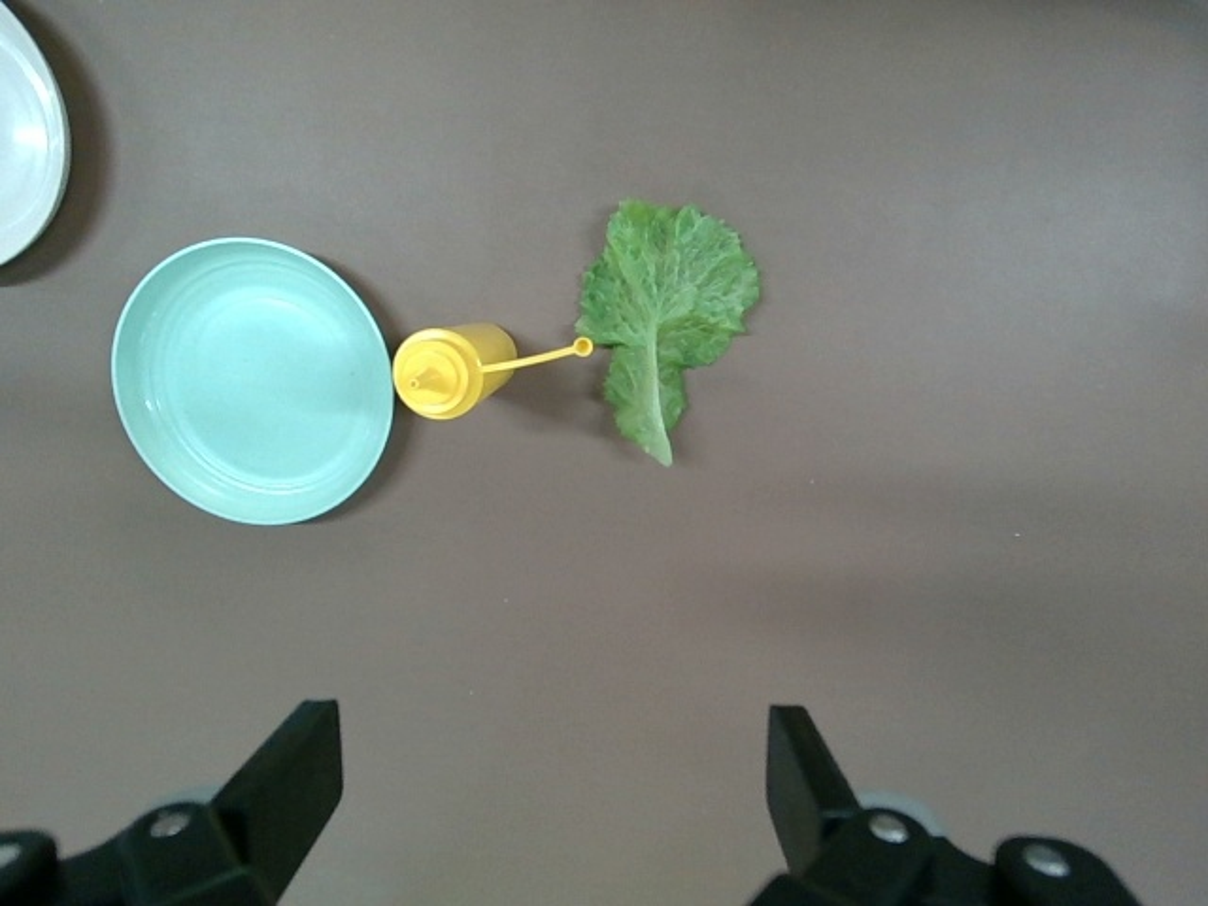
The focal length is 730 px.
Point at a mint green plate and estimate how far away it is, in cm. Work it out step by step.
Position in the image: (253, 391)
Edges: (251, 238), (251, 521)
Size in the image = 521 − 238 = 283 px
Actual size ≈ 19.8 cm
Depth = focal length × actual size / size in the image = 730 × 19.8 / 283 = 51.1 cm
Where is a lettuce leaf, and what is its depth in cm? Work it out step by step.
Position in the image: (672, 282)
Edges: (608, 399), (709, 217)
Size in the image = √((709 − 608)² + (399 − 217)²) = 208 px
Actual size ≈ 13.8 cm
Depth = focal length × actual size / size in the image = 730 × 13.8 / 208 = 48.4 cm
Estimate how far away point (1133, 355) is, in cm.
50.1
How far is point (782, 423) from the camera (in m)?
0.520
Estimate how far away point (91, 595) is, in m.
0.567
